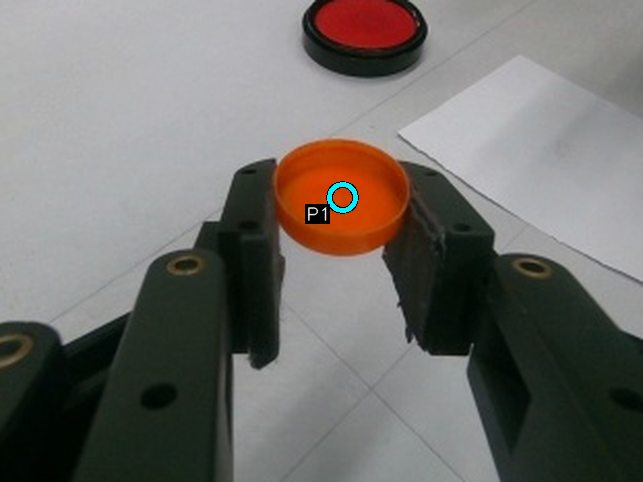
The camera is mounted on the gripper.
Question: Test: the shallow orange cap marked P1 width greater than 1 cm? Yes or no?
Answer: Yes.

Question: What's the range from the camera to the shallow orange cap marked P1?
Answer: Roughly 8.5 cm.

